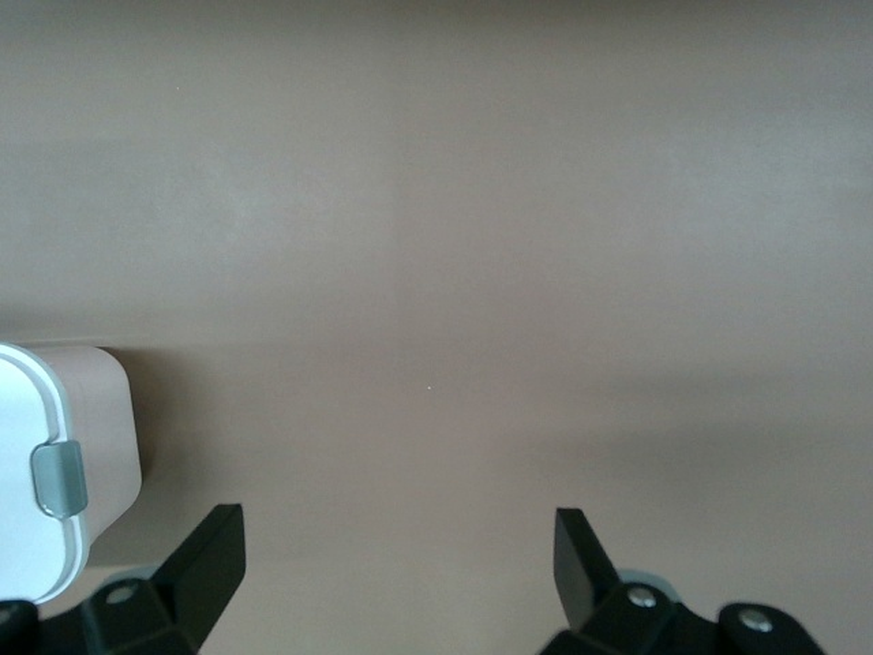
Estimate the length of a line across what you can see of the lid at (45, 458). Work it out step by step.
True span: about 20.8 cm
Edges: (45, 365), (45, 601)
Apparent span = 601 - 365 = 236 px
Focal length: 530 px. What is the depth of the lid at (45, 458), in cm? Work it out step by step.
Depth = focal length * true span / apparent span = 530 * 20.8 / 236 = 46.7 cm
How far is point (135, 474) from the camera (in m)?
0.579
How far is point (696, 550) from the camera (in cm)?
60.1
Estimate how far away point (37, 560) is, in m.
0.450
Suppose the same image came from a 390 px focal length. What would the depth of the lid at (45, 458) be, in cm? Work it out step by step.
Depth = focal length * true span / apparent span = 390 * 20.8 / 236 = 34.4 cm
